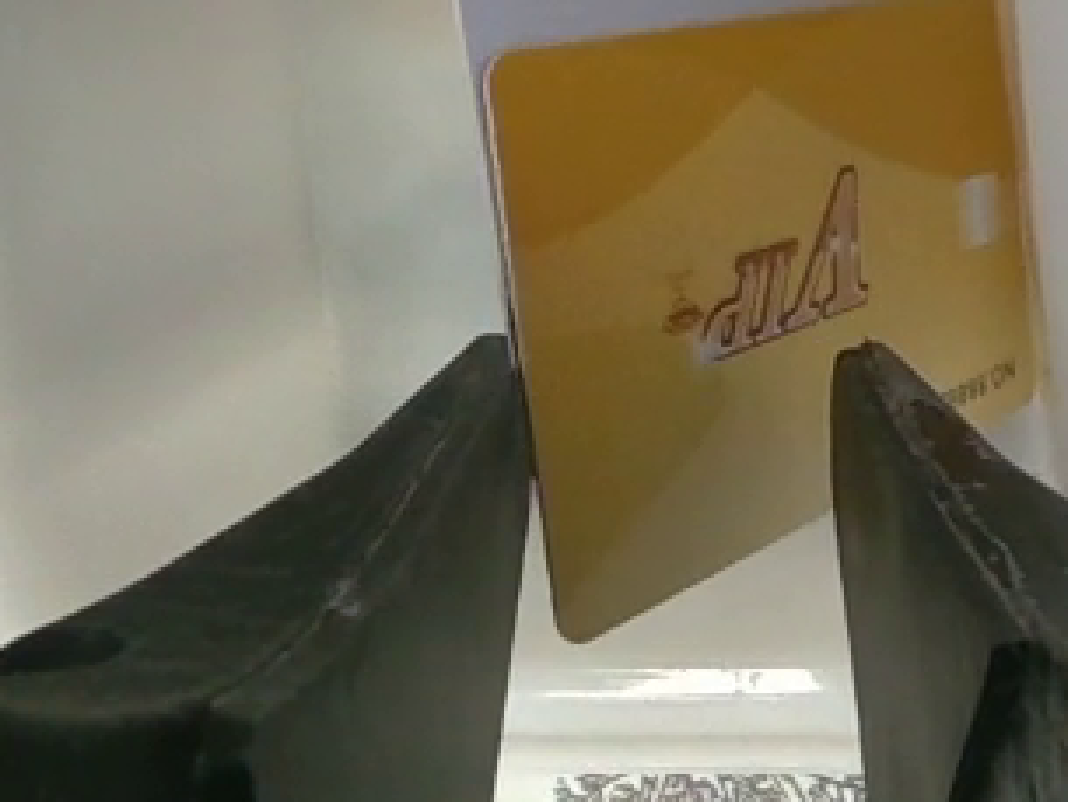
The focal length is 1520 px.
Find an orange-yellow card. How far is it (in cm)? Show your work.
Position in the image: (761, 183)
Endpoints: (735, 23), (804, 523)
Apparent span = √((804 - 735)² + (523 - 23)²) = 505 px
Real span ≈ 5.0 cm
Distance = focal length · real span / apparent span = 1520 · 5.0 / 505 = 15.0 cm
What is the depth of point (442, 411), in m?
0.120
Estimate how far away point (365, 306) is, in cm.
21.6
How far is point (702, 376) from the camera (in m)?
0.141
